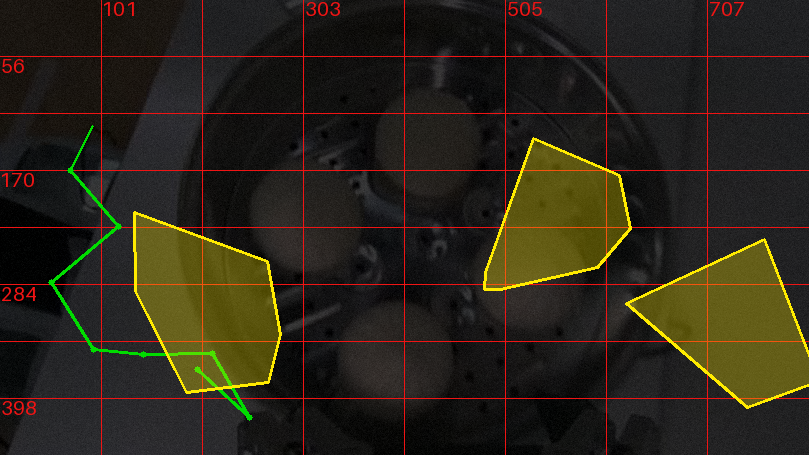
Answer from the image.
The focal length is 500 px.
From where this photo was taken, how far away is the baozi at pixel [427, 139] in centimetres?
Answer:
Estimated at 34.1 cm.
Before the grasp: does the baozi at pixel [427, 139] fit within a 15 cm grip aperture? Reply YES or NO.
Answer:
YES.
